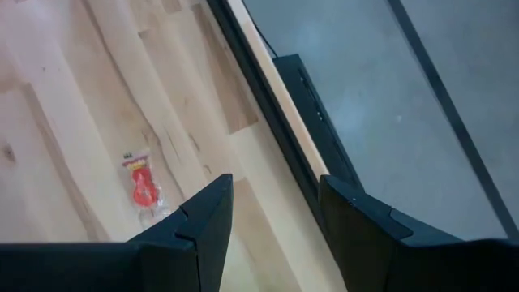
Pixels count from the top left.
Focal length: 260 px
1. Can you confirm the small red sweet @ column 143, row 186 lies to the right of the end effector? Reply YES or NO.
NO
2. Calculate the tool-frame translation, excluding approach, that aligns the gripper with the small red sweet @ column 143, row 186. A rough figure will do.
It's 6 in to the left and 4 in down in the gripper's frame.
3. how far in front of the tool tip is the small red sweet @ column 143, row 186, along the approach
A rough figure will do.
7 in from the fingertips.
